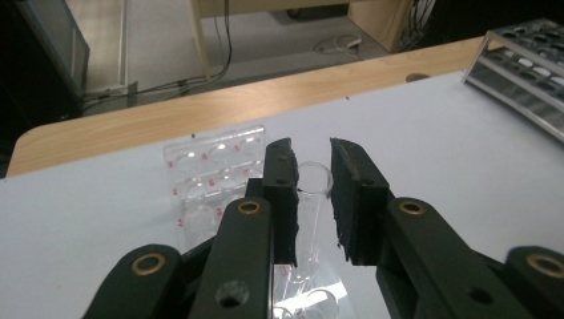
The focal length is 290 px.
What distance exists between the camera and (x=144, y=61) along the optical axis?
170.4 centimetres

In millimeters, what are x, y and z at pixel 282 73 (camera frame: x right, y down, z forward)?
(6, -487, 1636)

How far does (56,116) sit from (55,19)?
0.43 m

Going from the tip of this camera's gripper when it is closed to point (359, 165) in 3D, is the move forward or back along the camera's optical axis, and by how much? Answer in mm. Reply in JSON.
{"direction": "back", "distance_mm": 22}

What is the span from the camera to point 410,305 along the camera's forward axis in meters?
0.07

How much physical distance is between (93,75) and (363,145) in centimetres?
175.2

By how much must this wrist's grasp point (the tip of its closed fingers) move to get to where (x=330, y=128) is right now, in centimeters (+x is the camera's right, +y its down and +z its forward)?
(4.7, -3.9, 22.5)

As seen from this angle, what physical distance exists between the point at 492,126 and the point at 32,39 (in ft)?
4.42

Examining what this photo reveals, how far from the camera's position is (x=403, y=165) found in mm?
302

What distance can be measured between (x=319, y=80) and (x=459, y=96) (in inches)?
7.56

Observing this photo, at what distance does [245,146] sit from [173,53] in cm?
180.4

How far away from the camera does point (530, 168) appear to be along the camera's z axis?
11.95 inches

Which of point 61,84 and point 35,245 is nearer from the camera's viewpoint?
point 35,245

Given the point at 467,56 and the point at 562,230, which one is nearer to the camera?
the point at 562,230

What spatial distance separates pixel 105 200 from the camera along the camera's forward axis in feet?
0.87

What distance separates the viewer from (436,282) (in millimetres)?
50

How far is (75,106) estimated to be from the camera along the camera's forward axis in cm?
123.6

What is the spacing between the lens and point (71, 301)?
0.681ft

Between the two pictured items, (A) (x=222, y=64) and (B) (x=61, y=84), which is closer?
(B) (x=61, y=84)

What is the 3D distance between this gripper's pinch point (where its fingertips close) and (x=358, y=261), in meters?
0.04

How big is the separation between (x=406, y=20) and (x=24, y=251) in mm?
1923

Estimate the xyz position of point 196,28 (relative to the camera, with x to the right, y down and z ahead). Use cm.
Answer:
(-41.6, -64.0, 140.1)

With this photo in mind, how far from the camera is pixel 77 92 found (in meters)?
1.28

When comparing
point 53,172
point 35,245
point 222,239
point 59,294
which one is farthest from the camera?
point 53,172

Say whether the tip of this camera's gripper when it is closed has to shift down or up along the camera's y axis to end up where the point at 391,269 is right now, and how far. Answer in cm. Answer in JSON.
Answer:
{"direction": "down", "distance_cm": 2.6}

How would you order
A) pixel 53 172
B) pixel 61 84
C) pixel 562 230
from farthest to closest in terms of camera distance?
pixel 61 84
pixel 53 172
pixel 562 230

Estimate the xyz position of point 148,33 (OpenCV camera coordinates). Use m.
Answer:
(-0.903, -0.854, 1.944)
